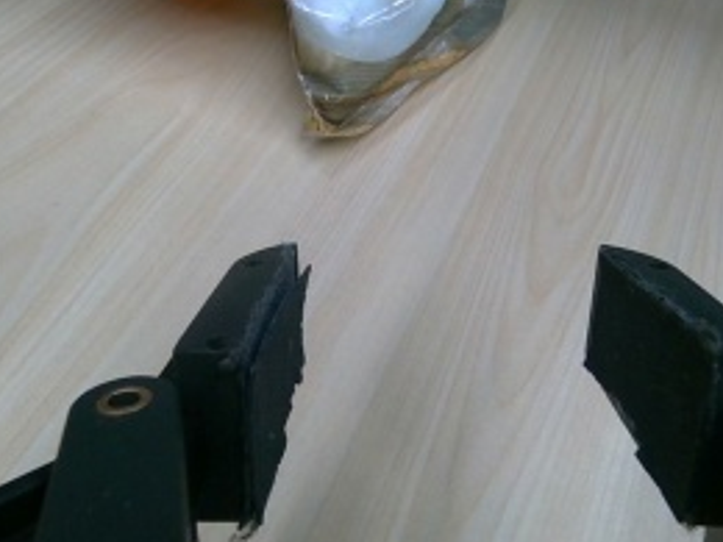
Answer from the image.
[request] Which has the larger distance to the camera, the point at column 429, row 454 or the packet at column 362, row 4?
[reply] the packet at column 362, row 4
[request] In terms of depth, which comes first from the camera: the point at column 371, row 29 or the point at column 668, row 390?
[reply] the point at column 668, row 390
[request] If I'm looking through this camera, how far away is the point at column 132, row 273?
[reply] 8.3 inches
[request] Quick one: depth of the point at column 532, row 512?
[reply] 6.9 inches
[request] Checking: how far is the point at column 9, row 76 from my camera right now?
[reply] 10.1 inches
[request] Quick one: depth of the point at column 515, row 321?
[reply] 8.2 inches
